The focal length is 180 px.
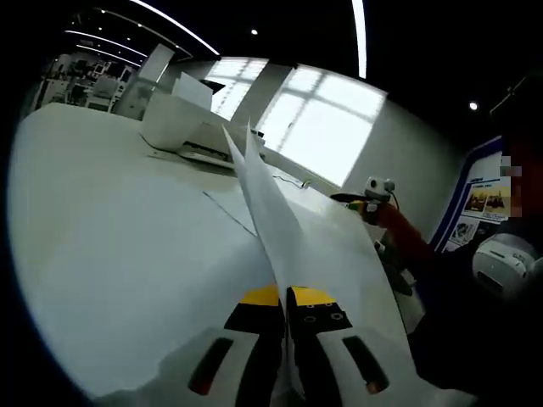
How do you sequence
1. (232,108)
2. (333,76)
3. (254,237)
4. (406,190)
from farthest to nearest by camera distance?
1. (232,108)
2. (333,76)
3. (406,190)
4. (254,237)

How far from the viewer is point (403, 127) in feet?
6.88

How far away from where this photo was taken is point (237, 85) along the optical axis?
309.3 cm

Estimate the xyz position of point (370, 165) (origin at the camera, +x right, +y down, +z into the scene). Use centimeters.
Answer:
(124.5, -53.5, 232.0)

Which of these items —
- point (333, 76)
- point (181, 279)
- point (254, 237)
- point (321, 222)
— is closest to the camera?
point (181, 279)

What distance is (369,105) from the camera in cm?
227.2

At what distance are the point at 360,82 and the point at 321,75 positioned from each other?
684 millimetres

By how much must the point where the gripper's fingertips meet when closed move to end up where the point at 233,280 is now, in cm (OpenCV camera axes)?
(-4.3, 2.1, 2.5)

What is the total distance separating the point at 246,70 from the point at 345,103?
89.50 inches

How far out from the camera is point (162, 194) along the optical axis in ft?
0.69

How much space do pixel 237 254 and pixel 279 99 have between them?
320.8cm

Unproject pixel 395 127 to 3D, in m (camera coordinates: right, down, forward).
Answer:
(1.700, -1.143, 2.145)

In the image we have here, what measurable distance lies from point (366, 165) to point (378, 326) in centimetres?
252.1

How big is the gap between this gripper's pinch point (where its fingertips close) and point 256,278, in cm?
5.7

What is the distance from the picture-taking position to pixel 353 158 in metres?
2.41

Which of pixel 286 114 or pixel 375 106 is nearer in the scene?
pixel 375 106

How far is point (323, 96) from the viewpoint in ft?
8.26

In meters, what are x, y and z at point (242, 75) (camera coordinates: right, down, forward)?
(-0.893, -2.755, 3.053)

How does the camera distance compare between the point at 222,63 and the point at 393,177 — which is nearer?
the point at 393,177

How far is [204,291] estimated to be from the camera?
119 millimetres

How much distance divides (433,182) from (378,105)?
1463 mm

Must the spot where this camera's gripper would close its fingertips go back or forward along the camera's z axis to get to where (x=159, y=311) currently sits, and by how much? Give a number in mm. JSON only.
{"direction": "back", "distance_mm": 47}

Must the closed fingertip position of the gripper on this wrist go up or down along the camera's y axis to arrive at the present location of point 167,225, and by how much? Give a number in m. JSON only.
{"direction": "up", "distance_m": 0.026}

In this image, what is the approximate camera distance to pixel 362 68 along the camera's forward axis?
1.74 metres

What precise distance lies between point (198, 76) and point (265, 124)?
286.3cm

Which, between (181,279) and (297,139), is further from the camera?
(297,139)

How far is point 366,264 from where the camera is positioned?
0.38 meters
